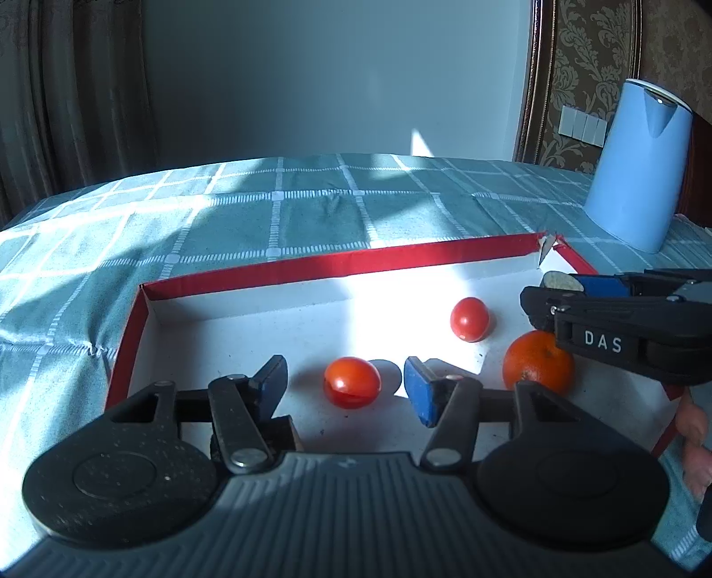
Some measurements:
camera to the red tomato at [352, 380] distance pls 14.9 cm
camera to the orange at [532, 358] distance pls 15.0 cm
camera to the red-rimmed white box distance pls 21.8 cm
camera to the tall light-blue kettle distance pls 32.3 cm
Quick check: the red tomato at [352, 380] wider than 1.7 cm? Yes
